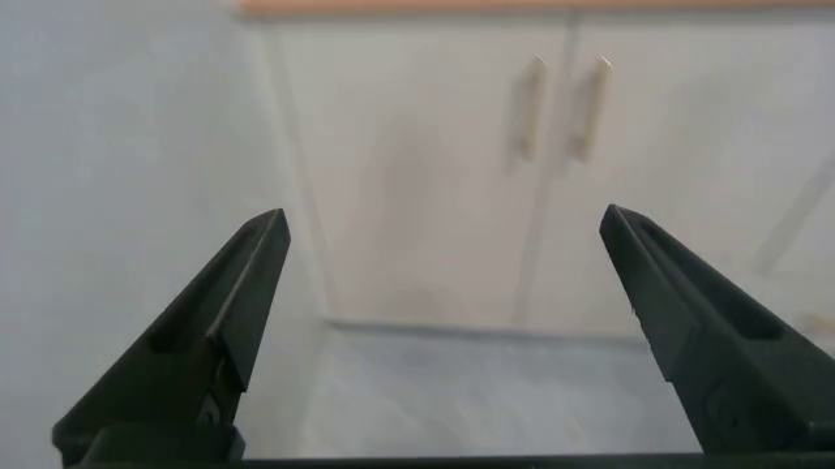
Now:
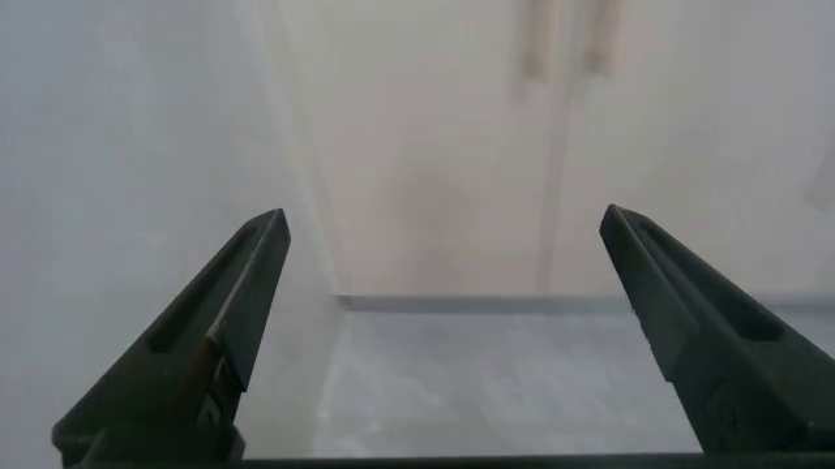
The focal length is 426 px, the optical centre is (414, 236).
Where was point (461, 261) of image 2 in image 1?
[444, 299]
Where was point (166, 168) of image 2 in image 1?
[184, 248]
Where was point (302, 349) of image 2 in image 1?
[293, 378]
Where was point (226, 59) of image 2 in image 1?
[237, 130]
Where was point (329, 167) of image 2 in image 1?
[326, 214]
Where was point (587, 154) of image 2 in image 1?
[566, 218]
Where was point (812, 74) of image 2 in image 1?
[765, 168]
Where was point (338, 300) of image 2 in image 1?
[326, 323]
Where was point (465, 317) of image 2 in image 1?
[445, 343]
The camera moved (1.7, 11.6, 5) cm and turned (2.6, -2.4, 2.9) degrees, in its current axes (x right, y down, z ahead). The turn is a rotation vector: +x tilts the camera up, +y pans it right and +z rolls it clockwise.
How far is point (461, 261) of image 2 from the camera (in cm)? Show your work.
In image 1: (444, 299)
Lens distortion: small
Without the rotation = (444, 299) rotated by (-2.6, 2.4, -2.9) degrees = (466, 317)
Shift in y = 317 - 261 = 56 px
Pixels from centre = 317 - 236 = 81 px
Depth = (focal length * move down - pixels from centre * move ahead) / shift = (426 * 11.6 - 81 * 5) / 56 = (4941.6 - 405) / 56 = 4536.6 / 56 = 81.0 cm
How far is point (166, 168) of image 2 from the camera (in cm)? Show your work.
In image 1: (184, 248)
Lens distortion: small
Without the rotation = (184, 248) rotated by (-2.6, 2.4, -2.9) degrees = (207, 278)
Shift in y = 278 - 168 = 110 px
Pixels from centre = 278 - 236 = 42 px
Depth = (focal length * move down - pixels from centre * move ahead) / shift = (426 * 11.6 - 42 * 5) / 110 = (4941.6 - 210) / 110 = 4731.6 / 110 = 43.0 cm
